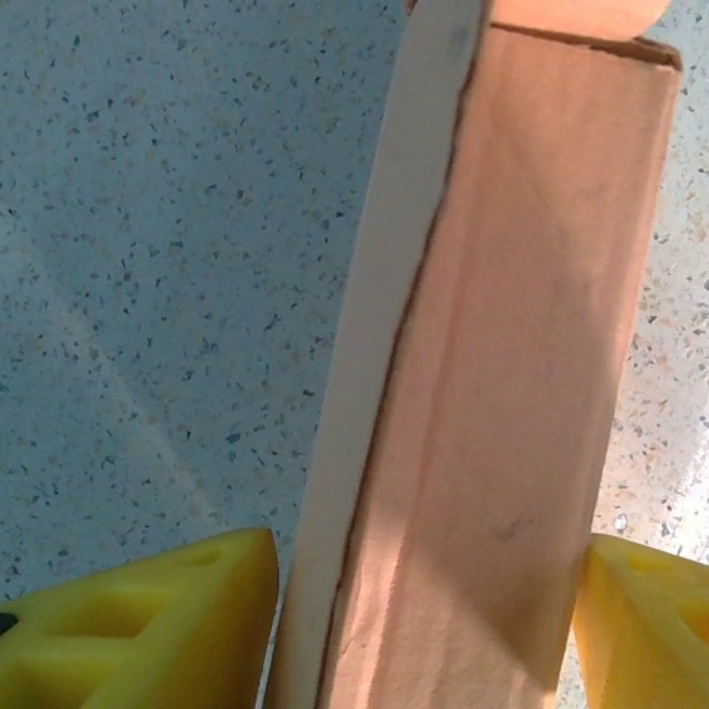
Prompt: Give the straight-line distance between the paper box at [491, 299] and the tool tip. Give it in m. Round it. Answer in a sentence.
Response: The distance from the fingertips to the paper box is 0.05 metres.

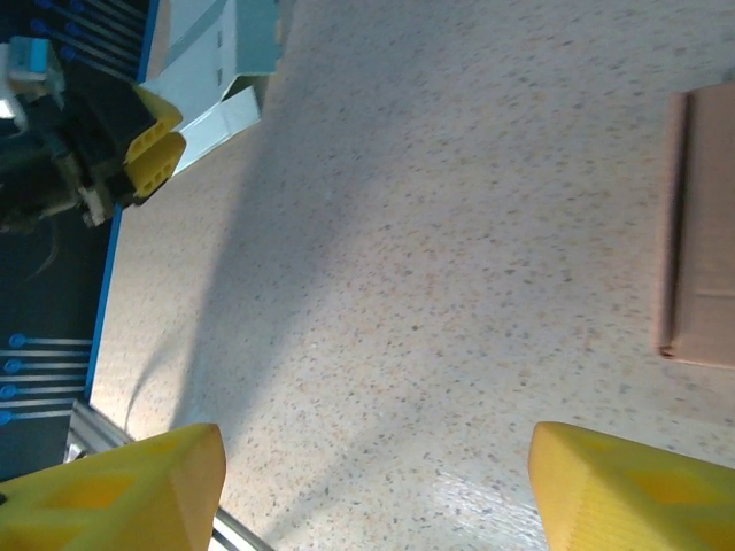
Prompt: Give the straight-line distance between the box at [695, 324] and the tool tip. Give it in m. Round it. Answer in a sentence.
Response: The distance from the fingertips to the box at [695, 324] is 0.13 metres.

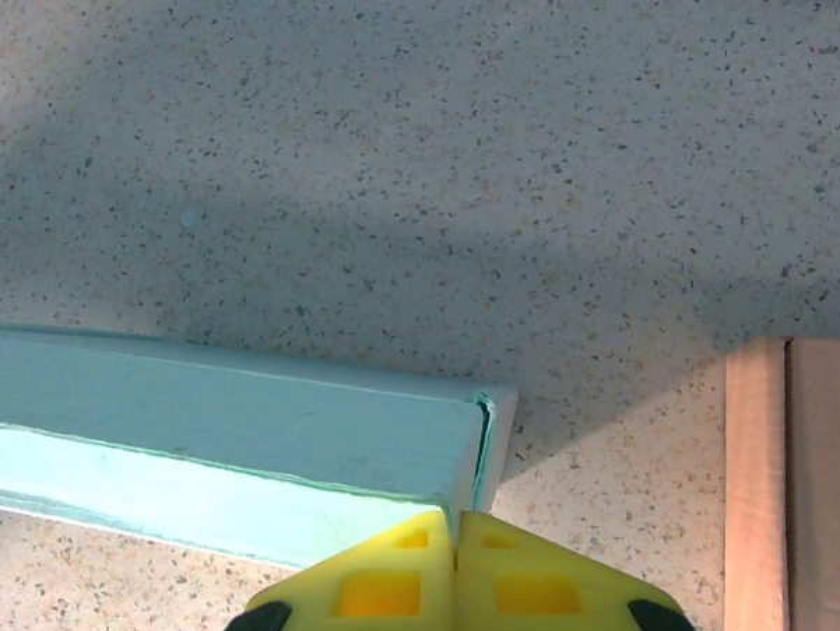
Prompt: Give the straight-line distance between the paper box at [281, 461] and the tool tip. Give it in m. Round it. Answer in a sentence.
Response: The distance from the fingertips to the paper box at [281, 461] is 0.04 metres.

